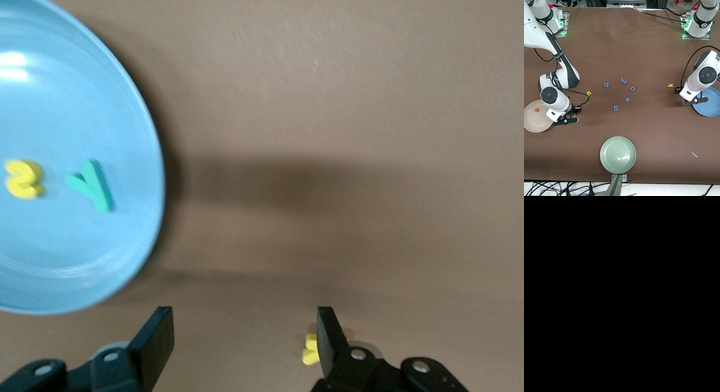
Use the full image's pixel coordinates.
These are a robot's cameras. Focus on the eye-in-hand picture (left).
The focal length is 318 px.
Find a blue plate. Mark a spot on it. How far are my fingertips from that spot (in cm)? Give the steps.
Where the fingertips would meet: at (244, 319), depth: about 16.4 cm
Blue plate: at (123, 270), depth: about 20.3 cm
Ahead = object depth - fingertip depth = 20.3 - 16.4 = 3.9 cm
Right of the fingertips: about -8.0 cm
Down from the fingertips: about -1.7 cm
Total distance = sqrt(ahead^2 + right^2 + down^2) = sqrt(3.9^2 + (-8.0)^2 + (-1.7)^2) = 9.1 cm
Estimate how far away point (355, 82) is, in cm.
18.2
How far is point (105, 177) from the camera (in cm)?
20.3
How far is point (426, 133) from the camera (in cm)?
18.6
